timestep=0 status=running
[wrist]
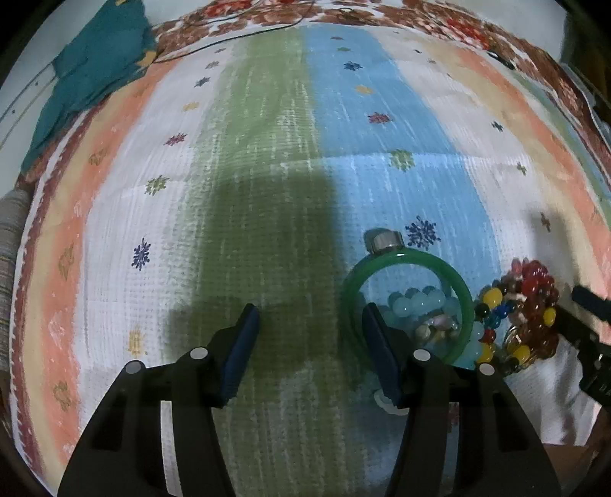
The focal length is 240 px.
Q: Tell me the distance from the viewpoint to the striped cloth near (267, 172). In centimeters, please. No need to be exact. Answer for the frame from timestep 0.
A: roughly 16 cm
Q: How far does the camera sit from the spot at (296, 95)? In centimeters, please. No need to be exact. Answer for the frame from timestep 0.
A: roughly 19 cm
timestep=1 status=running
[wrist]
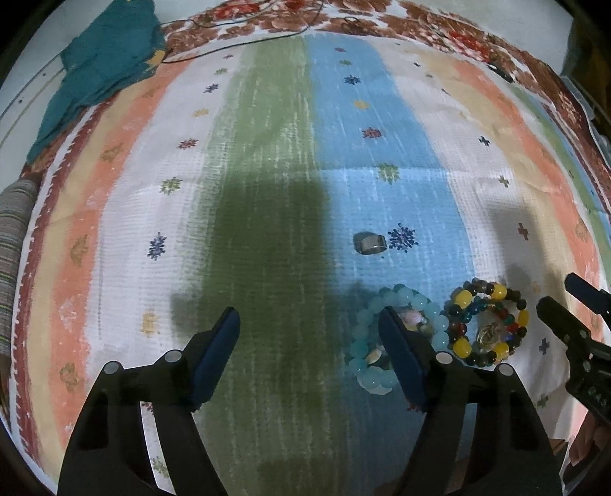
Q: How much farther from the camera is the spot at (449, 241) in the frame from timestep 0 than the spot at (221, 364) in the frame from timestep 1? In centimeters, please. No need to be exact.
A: 5 cm
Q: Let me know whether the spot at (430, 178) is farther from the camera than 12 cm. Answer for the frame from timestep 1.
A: yep
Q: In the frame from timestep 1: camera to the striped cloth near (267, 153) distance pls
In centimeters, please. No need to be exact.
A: roughly 19 cm
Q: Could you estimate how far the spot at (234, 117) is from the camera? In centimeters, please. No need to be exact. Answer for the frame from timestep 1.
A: roughly 21 cm
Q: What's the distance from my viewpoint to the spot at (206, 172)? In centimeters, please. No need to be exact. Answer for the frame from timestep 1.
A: roughly 18 cm
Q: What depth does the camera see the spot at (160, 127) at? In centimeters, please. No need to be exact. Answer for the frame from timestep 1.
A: roughly 21 cm
